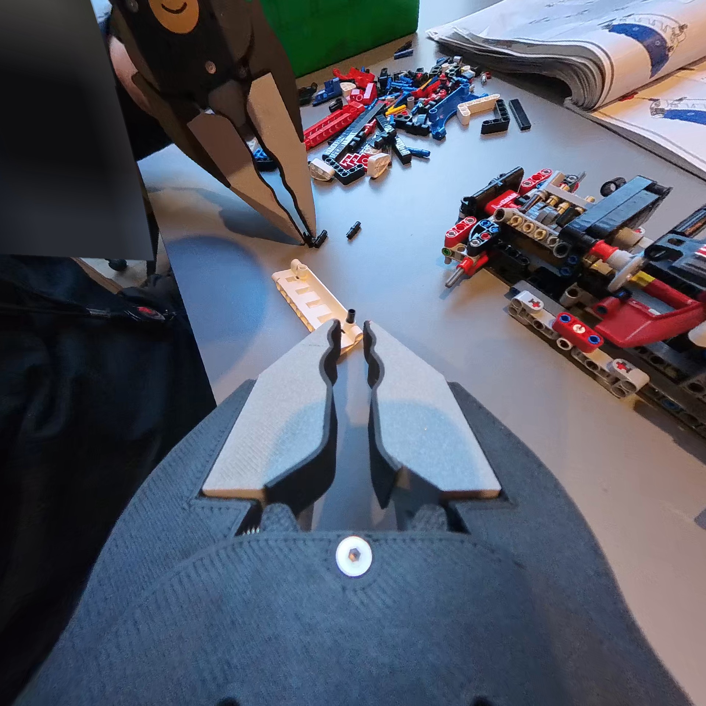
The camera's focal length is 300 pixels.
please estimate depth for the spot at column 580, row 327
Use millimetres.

149 mm

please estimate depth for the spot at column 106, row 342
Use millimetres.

222 mm

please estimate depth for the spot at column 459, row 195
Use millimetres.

240 mm

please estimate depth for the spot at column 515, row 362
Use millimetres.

168 mm

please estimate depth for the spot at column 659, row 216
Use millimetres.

194 mm

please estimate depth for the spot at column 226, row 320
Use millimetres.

226 mm

